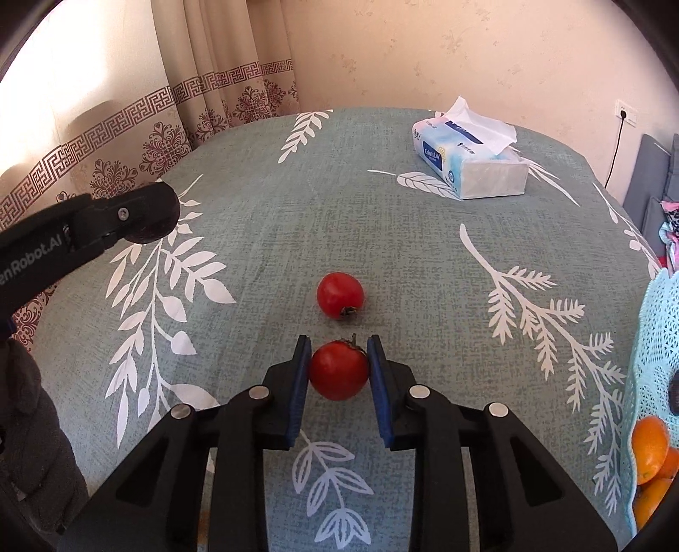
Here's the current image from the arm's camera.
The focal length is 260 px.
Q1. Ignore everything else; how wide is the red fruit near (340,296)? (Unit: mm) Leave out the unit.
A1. 28

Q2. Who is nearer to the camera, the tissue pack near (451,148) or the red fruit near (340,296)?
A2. red fruit

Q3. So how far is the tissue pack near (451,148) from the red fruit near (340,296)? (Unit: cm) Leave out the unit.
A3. 19.0

